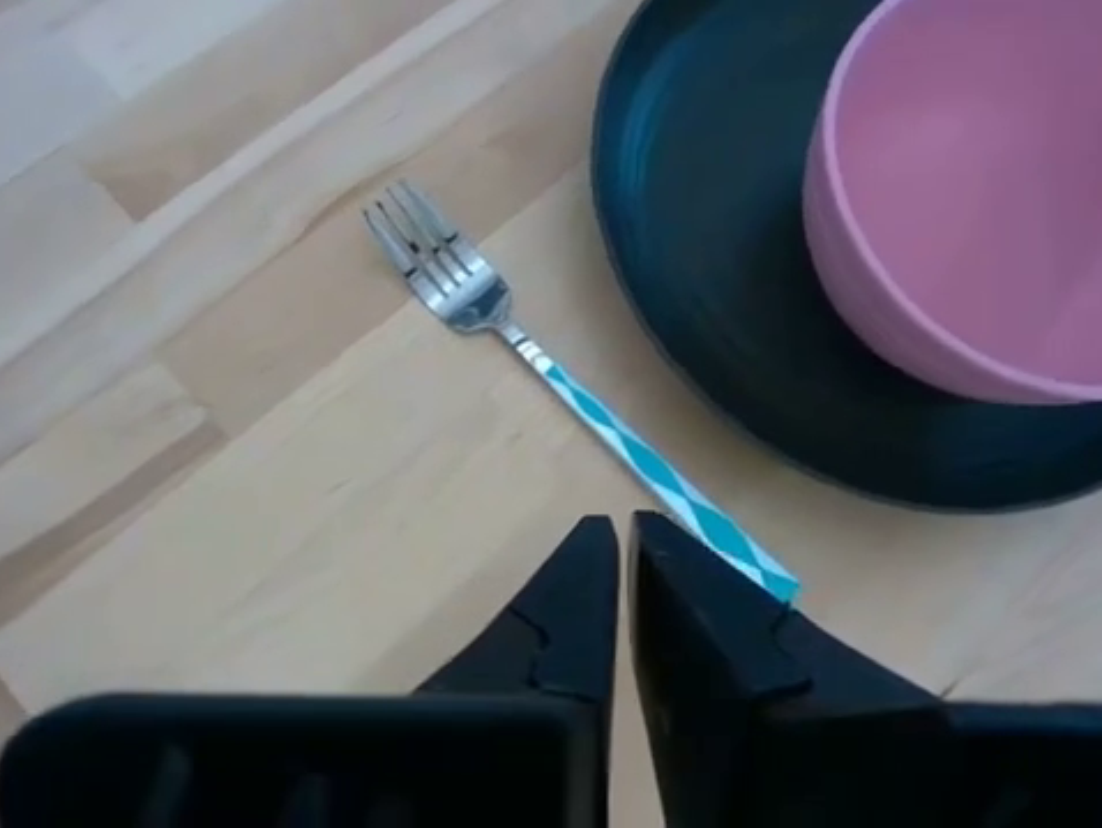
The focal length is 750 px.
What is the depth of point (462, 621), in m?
0.262
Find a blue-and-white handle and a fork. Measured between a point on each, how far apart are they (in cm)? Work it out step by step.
Blue-and-white handle: at (646, 469), depth ≈ 27.2 cm
Fork: at (450, 275), depth ≈ 28.8 cm
Gap in the image plane ≈ 10.4 cm
Depth gap = 28.8 − 27.2 = 1.6 cm
Distance = √(gap in the image plane² + depth gap²) = √(10.4² + 1.6²) = 10.5 cm
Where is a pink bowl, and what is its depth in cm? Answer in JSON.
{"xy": [1036, 190], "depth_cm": 28.5}
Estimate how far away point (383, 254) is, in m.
0.292
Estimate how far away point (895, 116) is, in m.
0.279
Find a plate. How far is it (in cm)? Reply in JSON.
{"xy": [722, 58], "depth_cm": 30.6}
